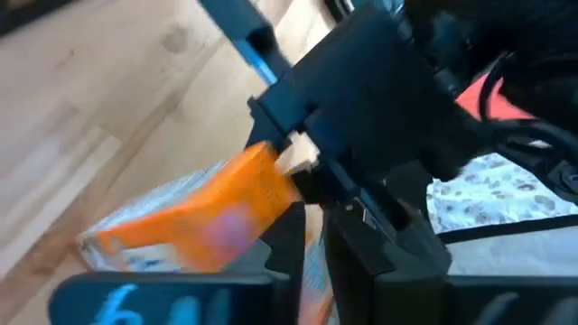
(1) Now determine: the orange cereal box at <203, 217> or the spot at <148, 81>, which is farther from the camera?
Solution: spot at <148, 81>
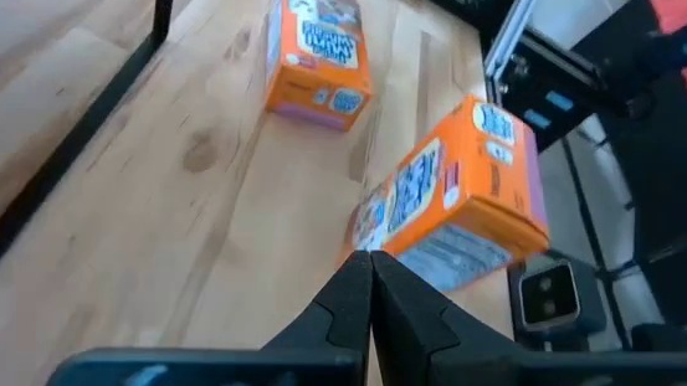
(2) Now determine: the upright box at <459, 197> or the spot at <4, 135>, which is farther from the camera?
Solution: spot at <4, 135>
